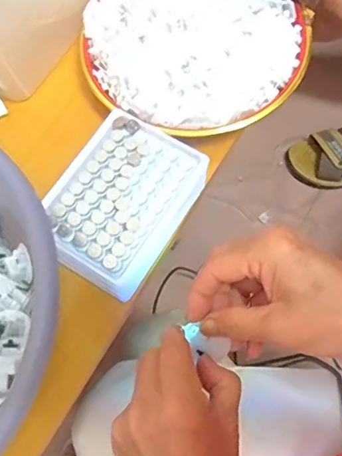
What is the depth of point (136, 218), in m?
0.392
